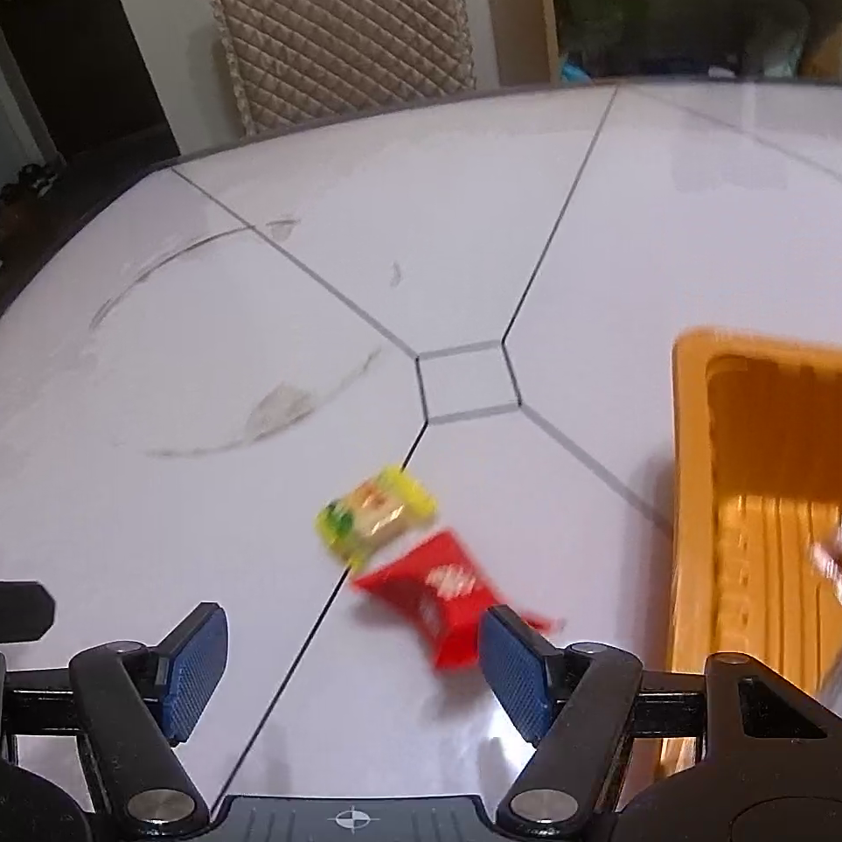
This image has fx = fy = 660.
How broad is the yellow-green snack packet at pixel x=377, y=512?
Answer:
1.1 inches
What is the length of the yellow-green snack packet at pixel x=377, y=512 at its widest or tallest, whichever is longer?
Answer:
1.9 inches
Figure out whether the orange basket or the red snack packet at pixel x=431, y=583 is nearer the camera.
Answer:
The orange basket
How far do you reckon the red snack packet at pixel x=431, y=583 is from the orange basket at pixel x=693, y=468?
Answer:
3.7 inches
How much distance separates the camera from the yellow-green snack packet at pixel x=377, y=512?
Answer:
10.4 inches
